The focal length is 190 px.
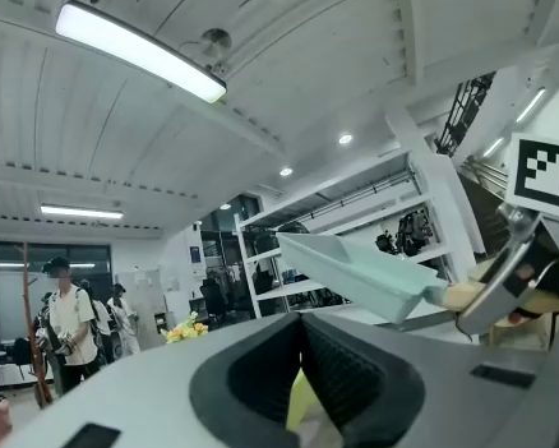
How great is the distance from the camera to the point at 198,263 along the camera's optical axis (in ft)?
16.94

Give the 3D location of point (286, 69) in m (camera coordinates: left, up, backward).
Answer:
(-0.045, 1.445, -1.503)

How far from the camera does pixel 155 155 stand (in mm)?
2114

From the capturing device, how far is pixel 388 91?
6.025 feet

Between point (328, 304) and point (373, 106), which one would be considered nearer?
point (373, 106)

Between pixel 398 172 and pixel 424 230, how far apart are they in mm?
2201

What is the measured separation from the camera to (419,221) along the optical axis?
3.29 m

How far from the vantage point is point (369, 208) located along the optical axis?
7.35 meters

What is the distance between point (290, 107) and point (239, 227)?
1.52 m

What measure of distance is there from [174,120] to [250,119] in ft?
2.75

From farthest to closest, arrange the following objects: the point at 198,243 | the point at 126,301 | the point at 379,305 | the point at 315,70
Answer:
the point at 198,243
the point at 126,301
the point at 315,70
the point at 379,305

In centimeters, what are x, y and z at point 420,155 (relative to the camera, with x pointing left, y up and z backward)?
(-143.9, 71.1, -161.5)

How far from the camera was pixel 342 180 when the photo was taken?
1625 millimetres

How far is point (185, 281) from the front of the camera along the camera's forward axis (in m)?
4.64

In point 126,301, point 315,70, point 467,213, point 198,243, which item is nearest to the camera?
point 315,70

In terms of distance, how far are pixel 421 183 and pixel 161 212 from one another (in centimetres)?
440.4

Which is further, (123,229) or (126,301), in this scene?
(123,229)

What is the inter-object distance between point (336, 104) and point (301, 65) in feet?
2.55

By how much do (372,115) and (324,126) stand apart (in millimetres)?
616

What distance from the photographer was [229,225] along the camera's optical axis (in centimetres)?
706.7

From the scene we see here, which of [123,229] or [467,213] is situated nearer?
[467,213]

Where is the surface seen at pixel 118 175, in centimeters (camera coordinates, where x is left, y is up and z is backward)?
(221.9, 64.8, -219.0)

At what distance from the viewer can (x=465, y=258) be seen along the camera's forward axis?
1317 mm
